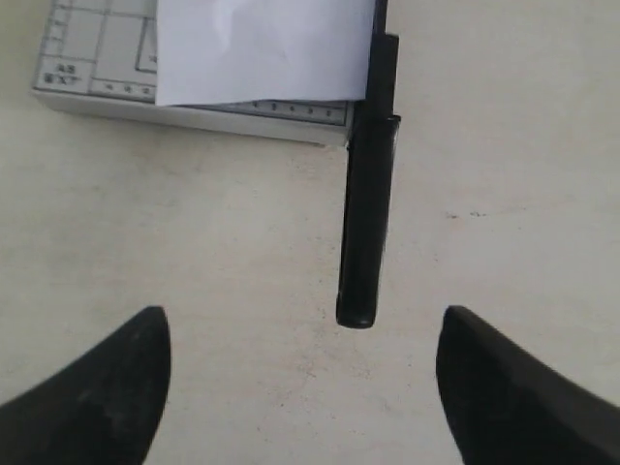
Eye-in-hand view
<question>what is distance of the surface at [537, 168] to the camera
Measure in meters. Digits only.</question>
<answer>0.301</answer>
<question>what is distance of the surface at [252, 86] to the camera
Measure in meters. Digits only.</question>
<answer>0.259</answer>
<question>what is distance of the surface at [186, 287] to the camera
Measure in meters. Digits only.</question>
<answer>0.283</answer>
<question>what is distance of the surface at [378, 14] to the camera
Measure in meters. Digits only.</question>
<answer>0.266</answer>
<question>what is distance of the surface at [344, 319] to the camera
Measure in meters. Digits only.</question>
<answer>0.226</answer>
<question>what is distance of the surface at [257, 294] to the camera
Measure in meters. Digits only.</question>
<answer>0.284</answer>
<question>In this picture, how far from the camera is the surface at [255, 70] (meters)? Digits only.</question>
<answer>0.261</answer>
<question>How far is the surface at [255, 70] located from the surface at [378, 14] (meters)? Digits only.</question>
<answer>0.075</answer>
